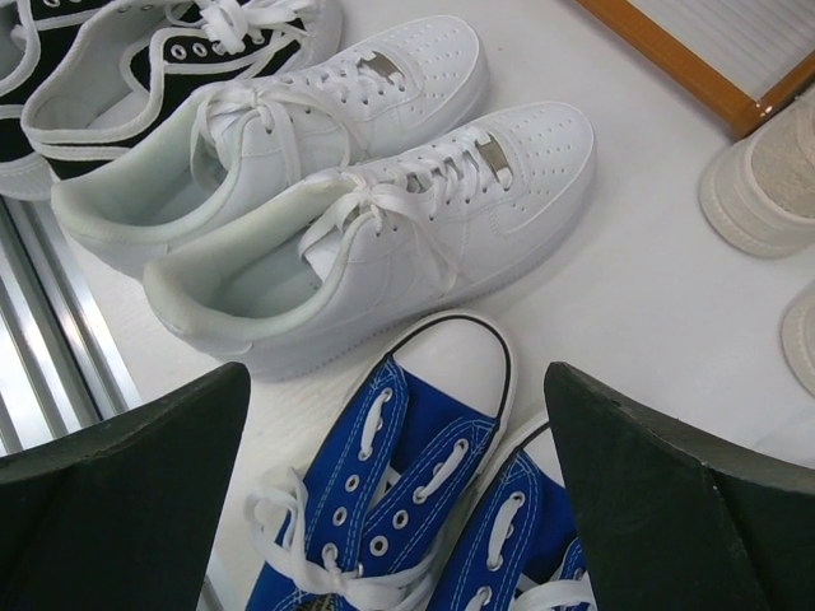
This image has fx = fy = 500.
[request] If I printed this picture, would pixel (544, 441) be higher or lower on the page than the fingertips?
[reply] Lower.
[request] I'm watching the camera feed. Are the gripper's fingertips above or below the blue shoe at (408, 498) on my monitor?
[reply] Above.
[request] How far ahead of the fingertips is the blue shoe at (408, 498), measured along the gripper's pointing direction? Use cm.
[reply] 0.9 cm.
